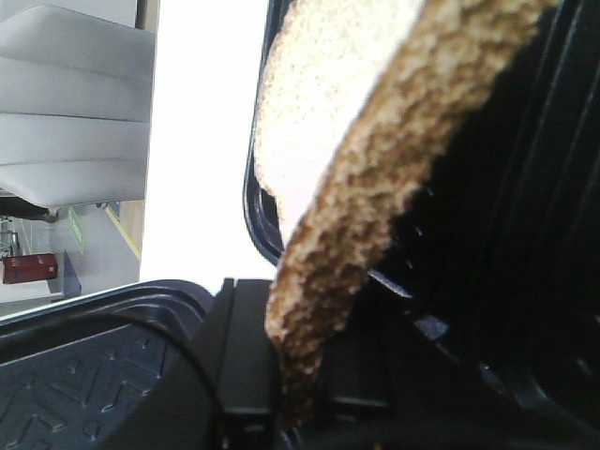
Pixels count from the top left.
the spot at (99,146) vs the spot at (531,92), which is further away
A: the spot at (531,92)
B: the spot at (99,146)
B

Check whether the spot at (217,417) lies at a greater depth than the spot at (65,37).
A: No
B: Yes
A

Depth to the spot at (88,95), please.
A: 124.1 centimeters
B: 214.1 centimeters
A

